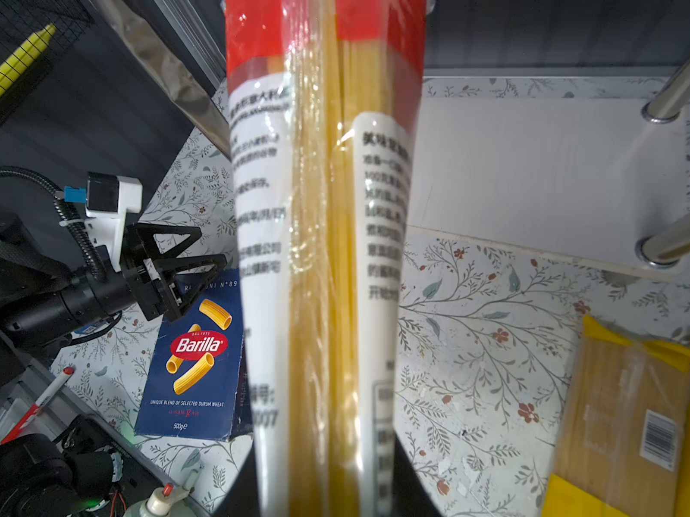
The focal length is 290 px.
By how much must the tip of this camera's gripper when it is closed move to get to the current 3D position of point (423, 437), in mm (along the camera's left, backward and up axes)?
(-93, -239, -139)

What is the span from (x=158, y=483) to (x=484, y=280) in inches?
19.88

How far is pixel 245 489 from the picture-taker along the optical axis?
0.058 metres

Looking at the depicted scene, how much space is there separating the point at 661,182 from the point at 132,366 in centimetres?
73.5

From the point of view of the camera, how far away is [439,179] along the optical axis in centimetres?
37.4

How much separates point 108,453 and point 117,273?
292 millimetres

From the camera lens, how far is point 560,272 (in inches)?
14.22

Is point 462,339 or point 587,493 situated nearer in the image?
point 587,493

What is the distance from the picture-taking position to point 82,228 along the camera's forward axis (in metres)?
0.279

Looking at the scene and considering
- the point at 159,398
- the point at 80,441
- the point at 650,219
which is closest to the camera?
the point at 650,219

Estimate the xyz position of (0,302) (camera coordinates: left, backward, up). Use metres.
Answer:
(0.304, -0.238, -0.036)

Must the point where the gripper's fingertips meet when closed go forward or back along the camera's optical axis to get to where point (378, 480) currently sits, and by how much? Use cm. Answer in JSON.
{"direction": "back", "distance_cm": 4.1}

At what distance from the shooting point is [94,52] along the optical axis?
0.510m

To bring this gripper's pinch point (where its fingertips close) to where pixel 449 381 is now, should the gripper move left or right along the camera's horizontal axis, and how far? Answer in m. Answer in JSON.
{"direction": "right", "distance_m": 0.127}

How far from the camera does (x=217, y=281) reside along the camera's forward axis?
15.94 inches

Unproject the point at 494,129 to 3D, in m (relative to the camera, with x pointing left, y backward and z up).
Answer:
(-0.189, -0.378, 0.156)

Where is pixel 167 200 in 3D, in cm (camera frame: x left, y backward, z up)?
(38.3, -59.9, 11.8)

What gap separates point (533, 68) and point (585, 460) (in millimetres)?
522

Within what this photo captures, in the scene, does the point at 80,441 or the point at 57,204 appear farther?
the point at 80,441

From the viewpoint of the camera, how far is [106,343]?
0.503 m

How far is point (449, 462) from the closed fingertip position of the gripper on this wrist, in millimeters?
298

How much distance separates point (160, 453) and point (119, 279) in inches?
10.36

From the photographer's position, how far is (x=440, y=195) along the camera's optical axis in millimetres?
365

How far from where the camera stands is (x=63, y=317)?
279 millimetres

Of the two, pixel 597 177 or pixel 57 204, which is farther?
pixel 597 177

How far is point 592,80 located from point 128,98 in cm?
83.6

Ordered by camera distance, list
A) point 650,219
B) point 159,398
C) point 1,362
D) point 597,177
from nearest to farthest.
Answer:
1. point 1,362
2. point 650,219
3. point 597,177
4. point 159,398
